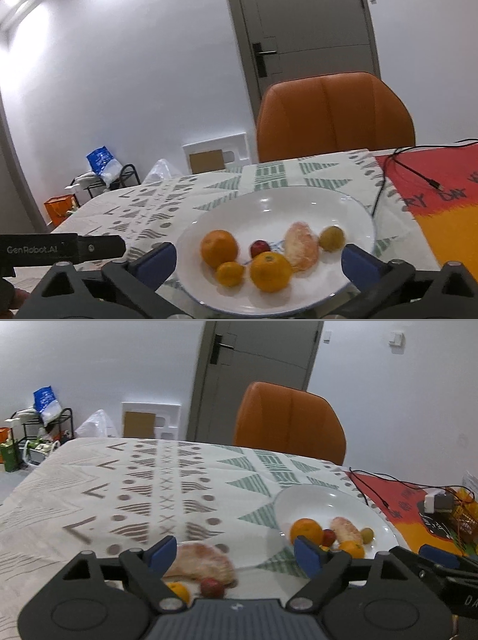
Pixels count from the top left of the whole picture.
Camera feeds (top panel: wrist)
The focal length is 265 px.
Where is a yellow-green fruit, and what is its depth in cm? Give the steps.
Position in the image: (332, 237)
Edges: (331, 225), (331, 252)
Size in pixels = 252 − 225 = 27 px
Real size ≈ 2.7 cm
Depth = focal length × real size / size in pixels = 265 × 2.7 / 27 = 26.5 cm
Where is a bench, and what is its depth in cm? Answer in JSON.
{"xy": [215, 189], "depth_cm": 48.0}
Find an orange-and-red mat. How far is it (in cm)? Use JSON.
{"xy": [462, 217], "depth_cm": 26.0}
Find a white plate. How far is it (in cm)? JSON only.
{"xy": [359, 210], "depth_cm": 26.3}
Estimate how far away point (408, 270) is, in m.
0.078
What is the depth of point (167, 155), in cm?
186.0
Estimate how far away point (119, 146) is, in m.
1.867
